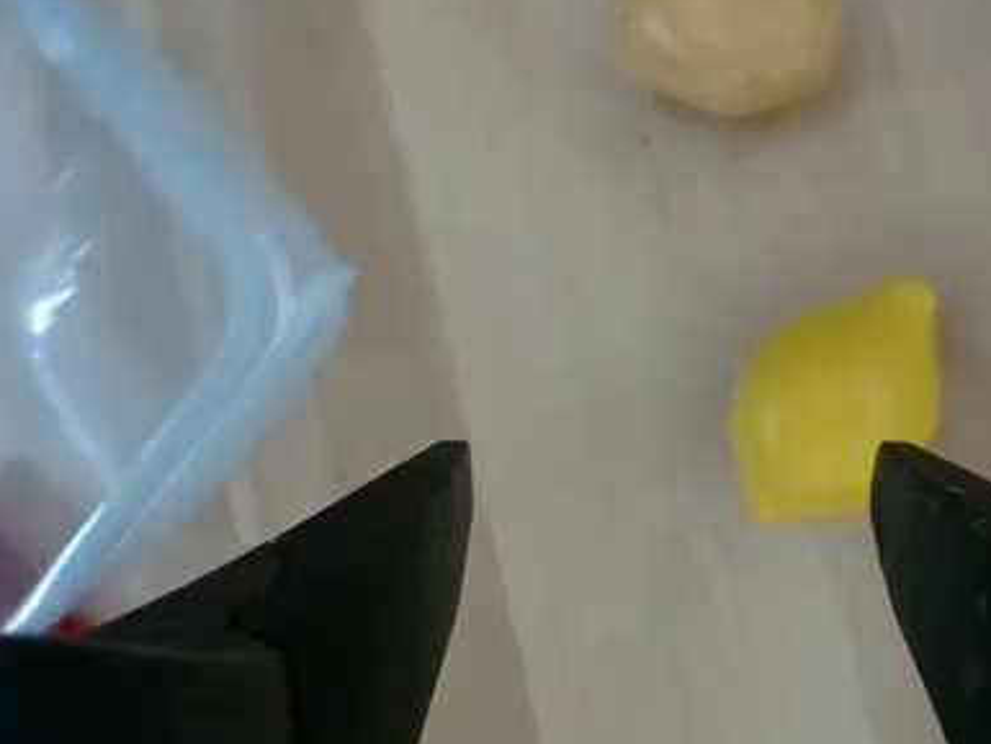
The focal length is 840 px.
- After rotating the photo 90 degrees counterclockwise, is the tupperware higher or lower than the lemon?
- Lower
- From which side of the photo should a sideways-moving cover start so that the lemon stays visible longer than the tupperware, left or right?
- Left
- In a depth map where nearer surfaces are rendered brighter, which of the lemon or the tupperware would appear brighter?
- The lemon
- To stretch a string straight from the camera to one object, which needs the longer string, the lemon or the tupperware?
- The tupperware
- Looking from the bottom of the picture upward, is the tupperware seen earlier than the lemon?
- No
